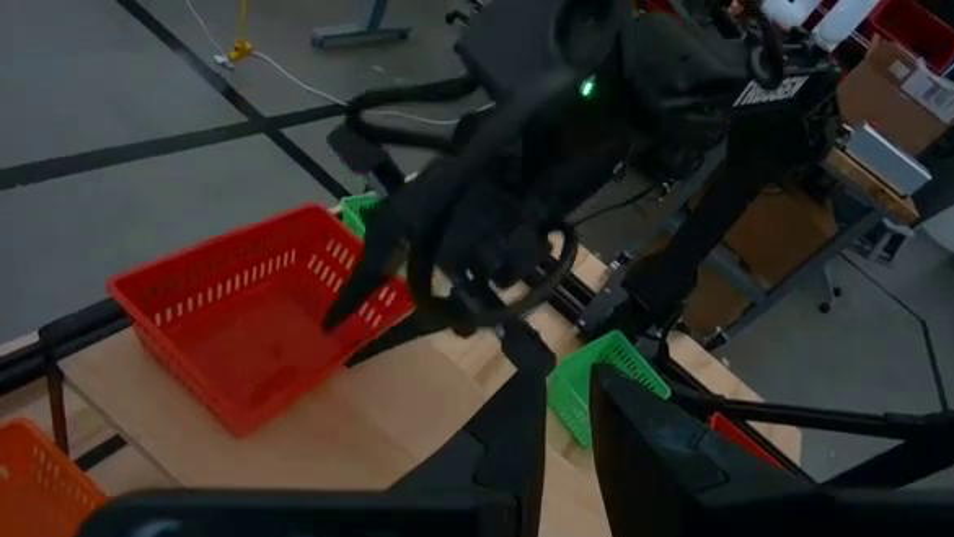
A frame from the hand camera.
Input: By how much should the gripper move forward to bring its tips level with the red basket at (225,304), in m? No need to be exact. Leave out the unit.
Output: 0.24
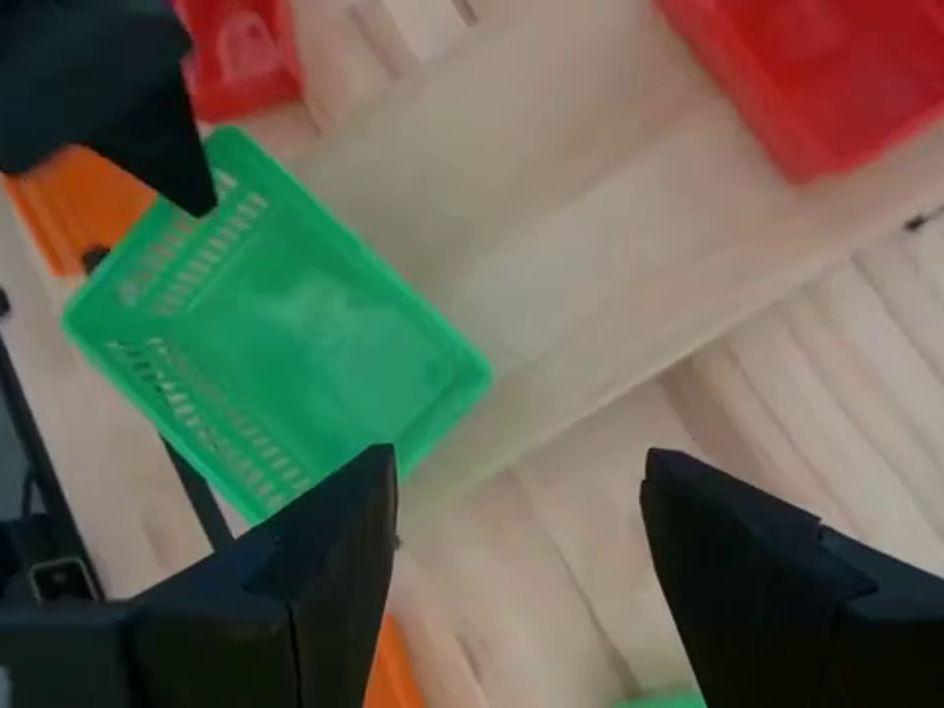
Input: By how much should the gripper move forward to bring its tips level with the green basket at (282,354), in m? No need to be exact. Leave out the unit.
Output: 0.21
